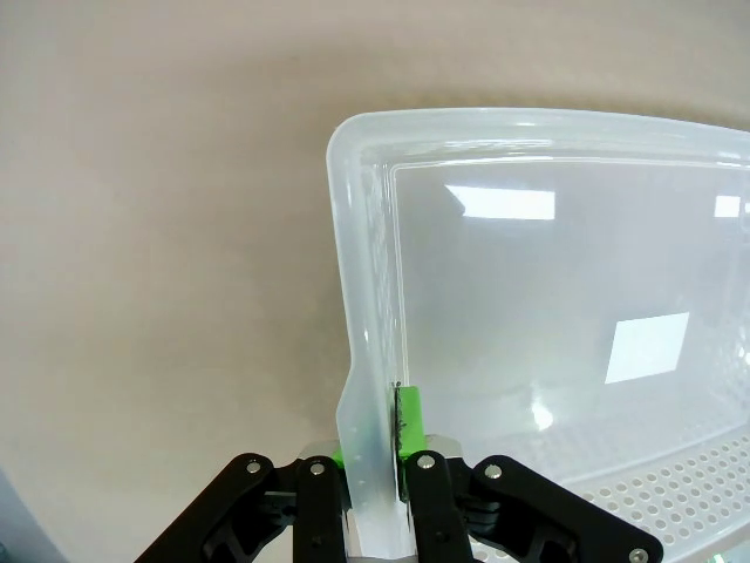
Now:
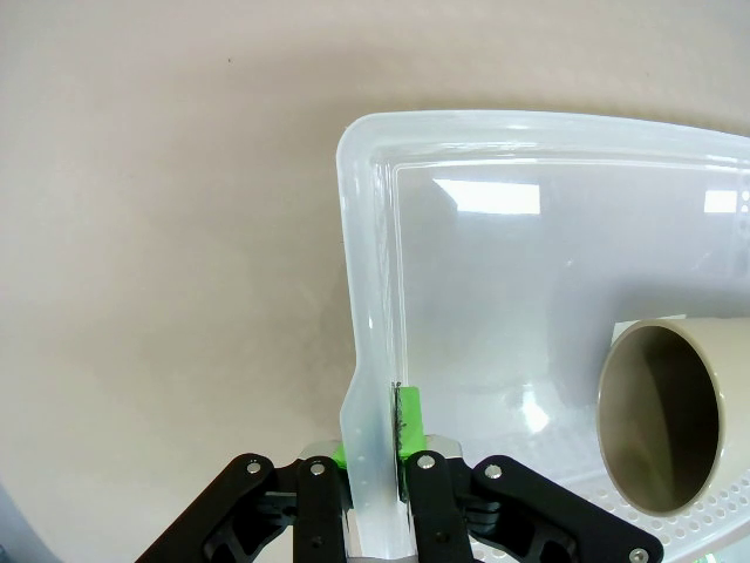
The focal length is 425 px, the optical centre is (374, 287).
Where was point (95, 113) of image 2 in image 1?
[139, 109]
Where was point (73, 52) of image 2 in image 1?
[113, 43]
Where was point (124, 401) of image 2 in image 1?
[161, 409]
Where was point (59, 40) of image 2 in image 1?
[97, 30]
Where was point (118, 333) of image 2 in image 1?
[158, 340]
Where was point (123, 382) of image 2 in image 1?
[161, 390]
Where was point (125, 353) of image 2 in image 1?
[165, 360]
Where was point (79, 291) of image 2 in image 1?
[115, 296]
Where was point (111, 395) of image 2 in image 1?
[147, 403]
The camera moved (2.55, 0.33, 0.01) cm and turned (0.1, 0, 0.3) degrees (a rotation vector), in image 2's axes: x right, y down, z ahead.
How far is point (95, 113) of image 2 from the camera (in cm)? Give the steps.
Same point in image 1: (139, 109)
Lens distortion: too large to triangulate
Depth ≈ 15.3 cm
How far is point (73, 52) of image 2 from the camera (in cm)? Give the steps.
Same point in image 1: (113, 43)
Lens distortion: too large to triangulate
Depth ≈ 14.1 cm
